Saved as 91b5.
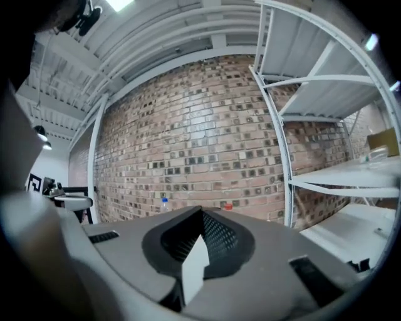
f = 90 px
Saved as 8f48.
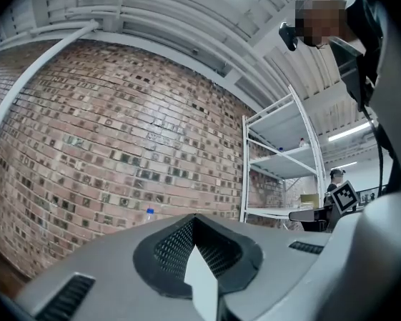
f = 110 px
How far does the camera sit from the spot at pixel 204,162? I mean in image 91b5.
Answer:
About 0.645m.
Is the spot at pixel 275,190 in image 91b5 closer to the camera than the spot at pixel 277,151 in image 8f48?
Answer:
Yes.
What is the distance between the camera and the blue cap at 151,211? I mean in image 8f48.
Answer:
About 0.420m.
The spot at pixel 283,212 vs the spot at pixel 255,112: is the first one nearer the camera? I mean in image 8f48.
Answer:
Yes.
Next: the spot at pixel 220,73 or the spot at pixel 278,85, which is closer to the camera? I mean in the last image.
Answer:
The spot at pixel 278,85.
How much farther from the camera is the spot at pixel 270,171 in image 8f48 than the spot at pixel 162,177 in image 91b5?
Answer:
0.450m.
